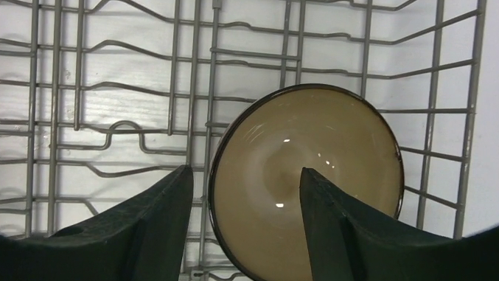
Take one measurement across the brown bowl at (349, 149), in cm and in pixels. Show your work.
Real size ≈ 12.4 cm
Edge pixels: (222, 249), (378, 113)
Apparent size = √((378 - 222)² + (249 - 113)²) = 207 px
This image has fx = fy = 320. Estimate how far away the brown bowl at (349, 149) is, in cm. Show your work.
Depth = focal length · real size / apparent size = 320 · 12.4 / 207 = 19.2 cm
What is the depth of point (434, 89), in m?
0.231
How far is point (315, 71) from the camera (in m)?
0.267
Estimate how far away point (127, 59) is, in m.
0.246
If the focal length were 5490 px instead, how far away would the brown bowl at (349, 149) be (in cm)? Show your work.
Depth = focal length · real size / apparent size = 5490 · 12.4 / 207 = 328.9 cm
